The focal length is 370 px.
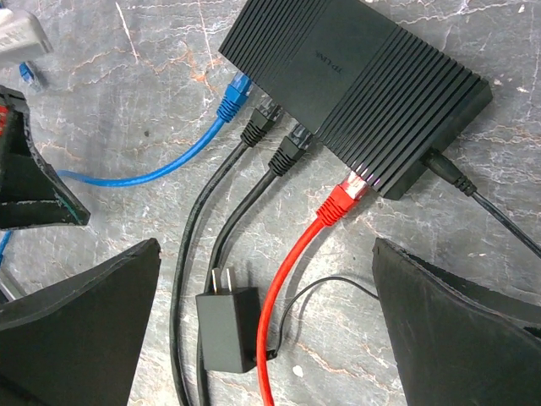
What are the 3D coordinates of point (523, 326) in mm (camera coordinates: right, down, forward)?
(44, 21, 63)

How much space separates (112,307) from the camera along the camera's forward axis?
105 mm

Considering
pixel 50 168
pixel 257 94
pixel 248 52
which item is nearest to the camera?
pixel 248 52

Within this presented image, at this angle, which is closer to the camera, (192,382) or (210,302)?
(210,302)

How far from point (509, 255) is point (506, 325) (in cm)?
12.4

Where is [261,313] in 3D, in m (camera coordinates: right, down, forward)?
(-0.005, 0.066, 0.219)

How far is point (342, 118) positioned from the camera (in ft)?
0.60

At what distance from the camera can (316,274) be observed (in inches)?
8.70

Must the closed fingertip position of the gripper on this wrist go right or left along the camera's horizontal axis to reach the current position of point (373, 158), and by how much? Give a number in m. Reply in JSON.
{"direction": "right", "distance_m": 0.051}

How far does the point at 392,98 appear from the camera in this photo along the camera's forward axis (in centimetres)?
17.1

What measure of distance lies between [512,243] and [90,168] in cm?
34.2

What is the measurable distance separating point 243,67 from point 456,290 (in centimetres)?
17.4

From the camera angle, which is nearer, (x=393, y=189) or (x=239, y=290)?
(x=393, y=189)

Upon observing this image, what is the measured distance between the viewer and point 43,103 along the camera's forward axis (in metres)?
0.40

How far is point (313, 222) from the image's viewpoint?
204 millimetres

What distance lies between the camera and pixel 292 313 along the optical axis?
230mm

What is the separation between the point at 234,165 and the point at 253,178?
0.74 inches

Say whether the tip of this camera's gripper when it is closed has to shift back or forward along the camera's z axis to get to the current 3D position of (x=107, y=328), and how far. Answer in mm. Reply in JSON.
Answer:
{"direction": "back", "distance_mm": 48}

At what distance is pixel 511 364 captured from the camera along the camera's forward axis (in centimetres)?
6.4

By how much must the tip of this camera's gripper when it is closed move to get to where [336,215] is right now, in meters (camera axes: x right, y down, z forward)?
(0.038, -0.011, 0.045)

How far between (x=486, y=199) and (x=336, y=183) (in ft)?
0.25

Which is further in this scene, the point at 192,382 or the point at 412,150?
the point at 192,382

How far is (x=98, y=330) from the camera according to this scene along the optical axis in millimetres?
96

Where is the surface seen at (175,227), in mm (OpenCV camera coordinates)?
(-75, 19, 287)

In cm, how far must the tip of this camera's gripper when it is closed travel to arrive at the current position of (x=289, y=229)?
8.3

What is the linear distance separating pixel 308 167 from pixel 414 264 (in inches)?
4.84

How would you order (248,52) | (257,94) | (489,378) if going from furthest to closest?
(257,94), (248,52), (489,378)
